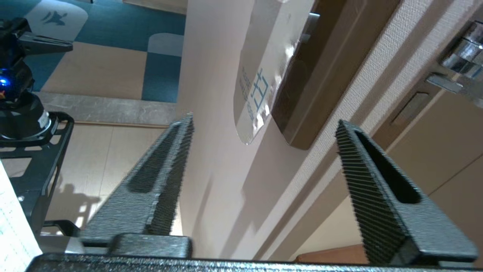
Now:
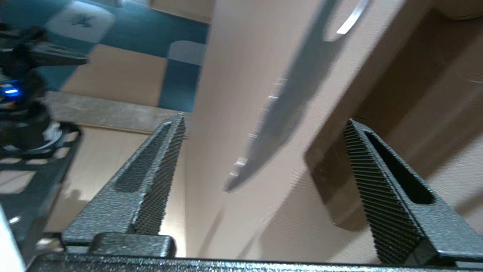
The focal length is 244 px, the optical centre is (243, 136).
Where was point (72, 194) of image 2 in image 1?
[65, 189]
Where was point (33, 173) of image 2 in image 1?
[30, 158]
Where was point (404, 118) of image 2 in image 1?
[324, 50]
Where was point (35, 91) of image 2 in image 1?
[24, 81]
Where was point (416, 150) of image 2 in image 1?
[332, 71]
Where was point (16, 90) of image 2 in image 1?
[5, 80]
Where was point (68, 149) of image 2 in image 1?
[59, 136]
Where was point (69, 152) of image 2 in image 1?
[62, 139]
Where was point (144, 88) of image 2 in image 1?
[127, 82]
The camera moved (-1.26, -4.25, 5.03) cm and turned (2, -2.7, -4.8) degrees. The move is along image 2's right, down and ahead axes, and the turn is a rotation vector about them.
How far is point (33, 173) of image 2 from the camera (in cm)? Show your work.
Same point in image 1: (30, 158)
Lens distortion: small
With the camera's turn undone = (30, 158) rotated by (-2, 2.7, 4.8) degrees = (48, 149)
Shift in y = 149 - 173 = -24 px
Pixels from centre = 149 - 136 = 13 px
Depth = (focal length · move down - pixels from centre · move ahead) / shift = (244 · (-4.25) - 13 · 5.03) / (-24) = (-1037 - 65.39) / (-24) = -1102.39 / (-24) = 45.9 cm
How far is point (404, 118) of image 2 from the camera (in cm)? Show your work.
Same point in image 1: (324, 50)
Lens distortion: small
With the camera's turn undone = (324, 50) rotated by (-2, 2.7, 4.8) degrees = (343, 66)
Shift in x = 343 - 404 = -61 px
Pixels from centre = 343 - 243 = 100 px
Depth = (focal length · move right - pixels from centre · move ahead) / shift = (244 · (-1.26) - 100 · 5.03) / (-61) = (-307.44 - 503) / (-61) = -810.44 / (-61) = 13.3 cm
